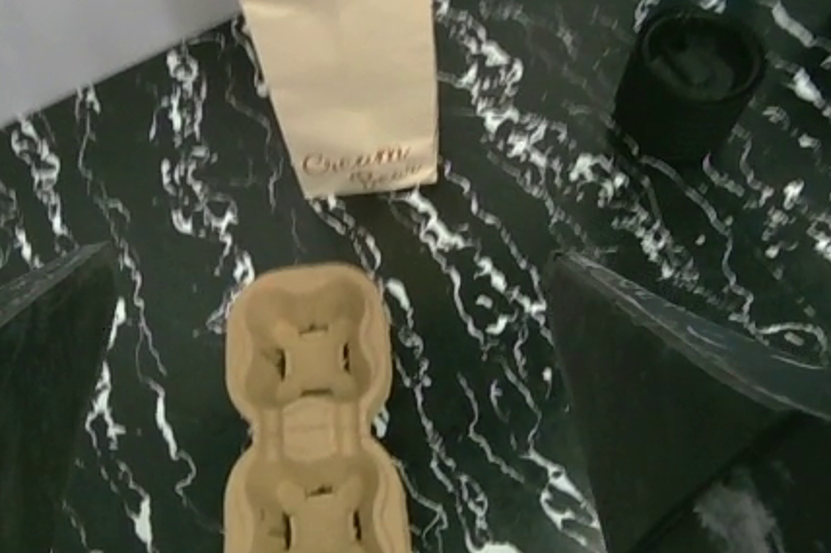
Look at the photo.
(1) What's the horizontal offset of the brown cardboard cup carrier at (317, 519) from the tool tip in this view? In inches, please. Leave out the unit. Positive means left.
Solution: 0.5
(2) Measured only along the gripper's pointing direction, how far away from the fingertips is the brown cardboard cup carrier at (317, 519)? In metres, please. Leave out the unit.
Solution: 0.058
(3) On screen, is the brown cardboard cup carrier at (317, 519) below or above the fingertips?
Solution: below
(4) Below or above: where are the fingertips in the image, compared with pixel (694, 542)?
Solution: above
